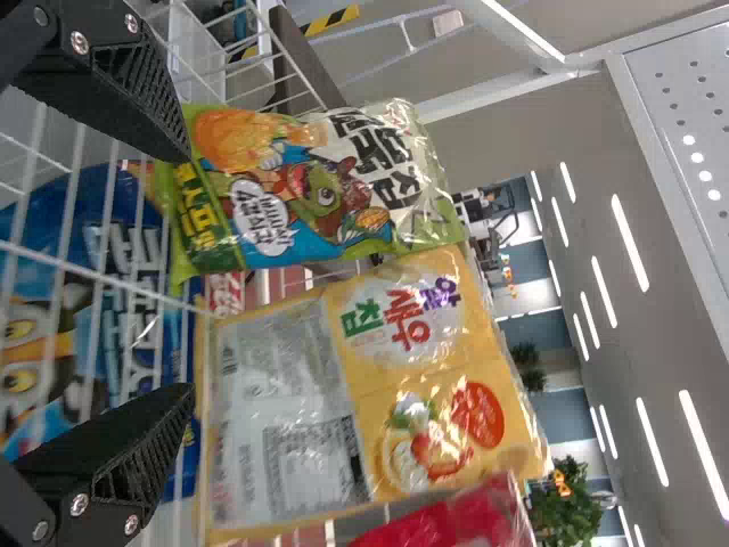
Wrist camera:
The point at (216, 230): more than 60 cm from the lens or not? nope
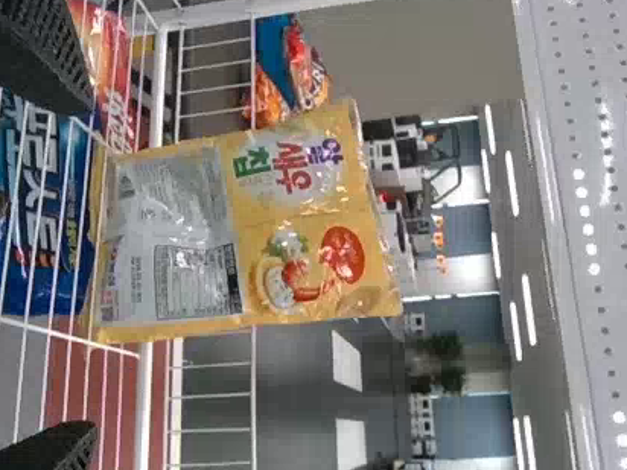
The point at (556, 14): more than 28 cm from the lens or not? yep
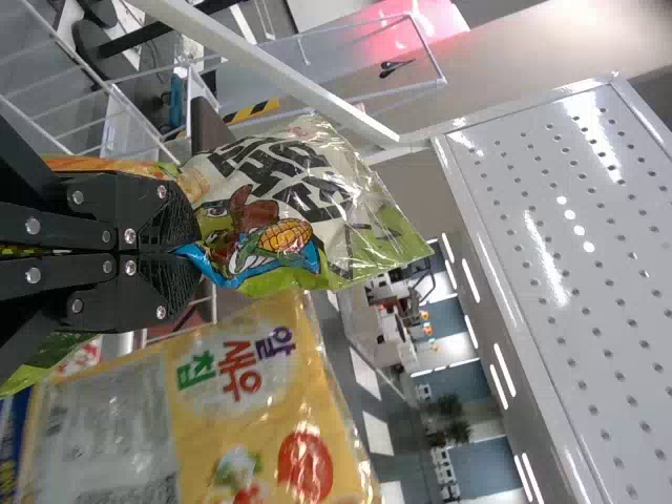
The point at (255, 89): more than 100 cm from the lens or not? yep
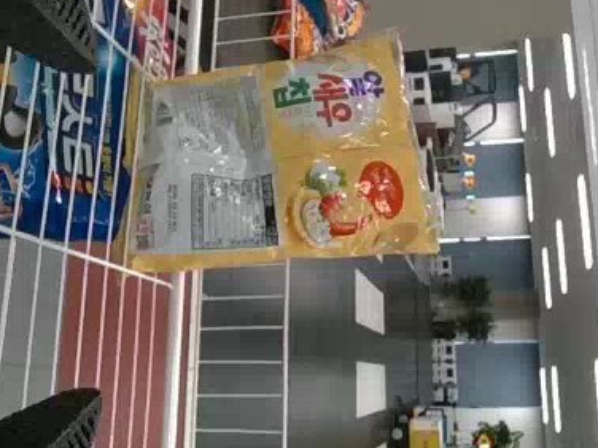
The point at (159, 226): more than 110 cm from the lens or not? nope
